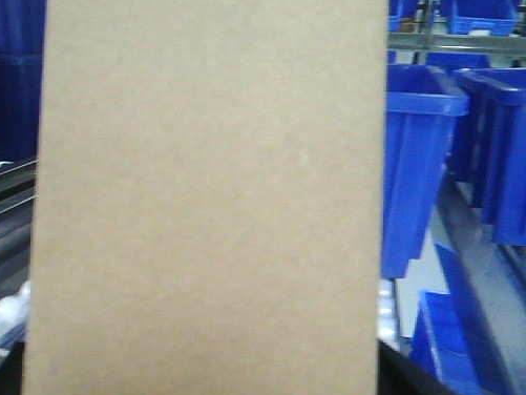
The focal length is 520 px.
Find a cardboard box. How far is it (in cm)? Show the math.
Position in the image: (207, 250)
Edge pixels: (32, 244), (379, 255)
Size in the image = sqrt((379 - 32)**2 + (255 - 244)**2) = 347 px
Actual size ~ 5.7 cm
Depth = focal length * actual size / size in the image = 520 * 5.7 / 347 = 8.5 cm
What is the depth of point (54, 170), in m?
0.087
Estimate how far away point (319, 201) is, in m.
0.084
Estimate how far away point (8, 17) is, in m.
0.743
